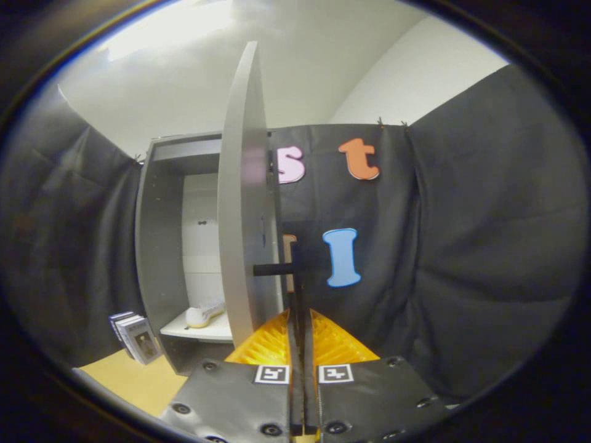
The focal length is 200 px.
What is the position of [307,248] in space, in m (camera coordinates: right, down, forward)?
(0.052, 0.134, 0.872)

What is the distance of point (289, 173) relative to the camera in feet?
2.96

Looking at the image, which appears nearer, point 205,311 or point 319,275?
point 205,311

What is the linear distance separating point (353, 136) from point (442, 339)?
1.19 metres

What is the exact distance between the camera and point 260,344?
92mm

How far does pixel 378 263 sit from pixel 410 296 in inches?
11.55

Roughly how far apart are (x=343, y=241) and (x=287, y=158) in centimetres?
50.7

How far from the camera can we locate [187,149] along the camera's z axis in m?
0.51

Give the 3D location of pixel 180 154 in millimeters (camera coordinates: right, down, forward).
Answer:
(-345, -232, 503)

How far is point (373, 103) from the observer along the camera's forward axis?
1.20 meters

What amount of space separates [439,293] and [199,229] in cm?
104.5

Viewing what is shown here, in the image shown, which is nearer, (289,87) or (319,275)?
(319,275)

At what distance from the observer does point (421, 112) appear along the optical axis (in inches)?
30.33

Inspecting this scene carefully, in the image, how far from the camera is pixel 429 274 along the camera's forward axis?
28.65 inches

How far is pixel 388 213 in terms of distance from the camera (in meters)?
0.82

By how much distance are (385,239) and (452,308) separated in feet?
1.57

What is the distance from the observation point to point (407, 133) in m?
0.82

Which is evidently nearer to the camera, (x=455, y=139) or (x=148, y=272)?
(x=148, y=272)

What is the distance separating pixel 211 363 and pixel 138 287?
1.19 metres

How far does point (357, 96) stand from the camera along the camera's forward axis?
4.631 ft

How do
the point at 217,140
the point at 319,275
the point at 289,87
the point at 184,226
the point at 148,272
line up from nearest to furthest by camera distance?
1. the point at 148,272
2. the point at 217,140
3. the point at 184,226
4. the point at 319,275
5. the point at 289,87

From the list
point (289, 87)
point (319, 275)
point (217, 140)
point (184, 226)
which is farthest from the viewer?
point (289, 87)

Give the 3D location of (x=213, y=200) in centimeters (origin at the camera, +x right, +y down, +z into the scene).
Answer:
(-32.9, -9.7, 76.1)
